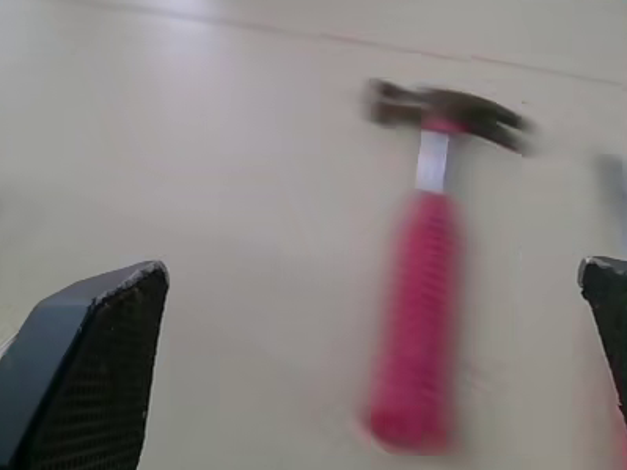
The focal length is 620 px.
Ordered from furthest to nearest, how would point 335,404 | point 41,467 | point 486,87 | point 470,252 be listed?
point 486,87
point 470,252
point 335,404
point 41,467

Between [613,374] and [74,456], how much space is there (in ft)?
0.248

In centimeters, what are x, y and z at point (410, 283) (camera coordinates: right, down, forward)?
(3.2, 1.6, 19.8)

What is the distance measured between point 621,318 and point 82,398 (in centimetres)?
7.4

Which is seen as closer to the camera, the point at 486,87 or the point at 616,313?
the point at 616,313

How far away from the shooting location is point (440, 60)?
0.317 meters

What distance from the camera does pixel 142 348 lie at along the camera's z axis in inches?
3.47

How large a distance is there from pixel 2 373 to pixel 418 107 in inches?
9.19

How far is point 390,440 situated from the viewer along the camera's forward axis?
16.6 centimetres

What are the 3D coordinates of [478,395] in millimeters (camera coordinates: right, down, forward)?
(48, 46, 176)

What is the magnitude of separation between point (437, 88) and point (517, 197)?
0.278 feet

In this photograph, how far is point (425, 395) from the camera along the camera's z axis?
0.173 meters

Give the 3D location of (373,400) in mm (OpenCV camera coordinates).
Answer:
(17, 47, 176)

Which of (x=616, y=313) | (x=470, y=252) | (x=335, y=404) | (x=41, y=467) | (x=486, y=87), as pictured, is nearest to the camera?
(x=41, y=467)

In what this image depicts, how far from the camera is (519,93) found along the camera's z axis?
0.292 m

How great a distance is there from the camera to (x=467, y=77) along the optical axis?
30.3 cm

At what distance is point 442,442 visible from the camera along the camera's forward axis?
0.166m

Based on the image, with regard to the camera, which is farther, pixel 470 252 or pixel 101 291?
pixel 470 252

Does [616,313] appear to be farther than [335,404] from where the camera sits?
No

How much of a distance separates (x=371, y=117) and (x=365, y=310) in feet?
0.368

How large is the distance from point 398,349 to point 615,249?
0.308 ft

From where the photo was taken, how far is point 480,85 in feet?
0.978

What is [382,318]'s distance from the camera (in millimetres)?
197
